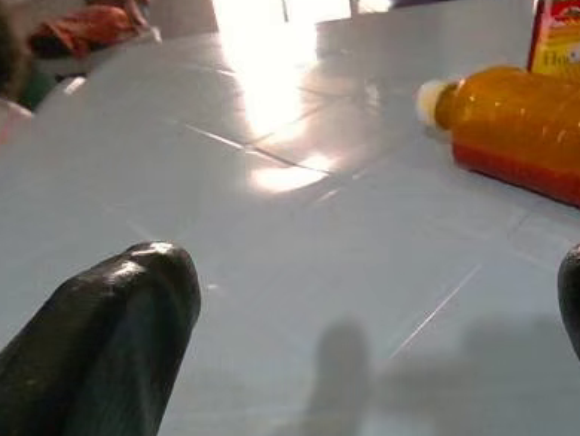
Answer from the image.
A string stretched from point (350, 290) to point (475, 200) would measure 0.102 m.
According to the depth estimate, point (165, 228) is 0.360 m from the camera.
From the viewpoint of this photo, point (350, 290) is 0.274 m away.
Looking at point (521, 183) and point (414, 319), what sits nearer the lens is point (414, 319).
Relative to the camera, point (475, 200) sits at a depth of 0.329 m.
